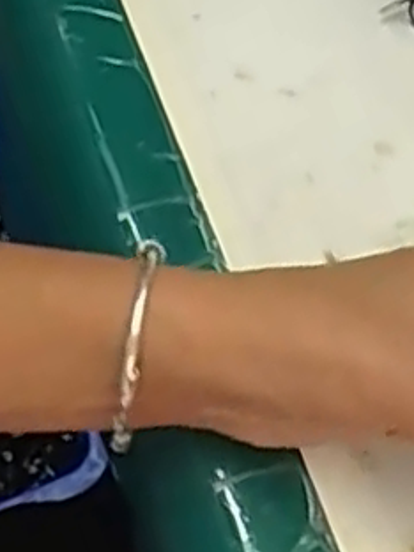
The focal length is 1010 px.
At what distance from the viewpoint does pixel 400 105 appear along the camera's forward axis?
41.4 cm

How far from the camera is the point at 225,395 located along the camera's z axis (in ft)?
0.981

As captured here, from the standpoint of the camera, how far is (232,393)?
0.297m

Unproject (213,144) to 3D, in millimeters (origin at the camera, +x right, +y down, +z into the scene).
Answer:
(2, -53, 404)

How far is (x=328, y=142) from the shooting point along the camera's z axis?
0.406 meters

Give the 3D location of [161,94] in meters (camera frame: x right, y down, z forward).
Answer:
(-0.019, -0.074, 0.411)

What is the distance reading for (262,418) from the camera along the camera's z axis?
308mm

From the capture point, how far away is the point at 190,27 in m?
0.423

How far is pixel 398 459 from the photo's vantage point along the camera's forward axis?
35.1 centimetres

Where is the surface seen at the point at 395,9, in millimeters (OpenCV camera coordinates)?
(82, -116, 430)

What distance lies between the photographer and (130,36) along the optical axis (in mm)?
421

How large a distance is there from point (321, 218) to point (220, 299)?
104 millimetres

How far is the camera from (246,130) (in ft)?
1.336
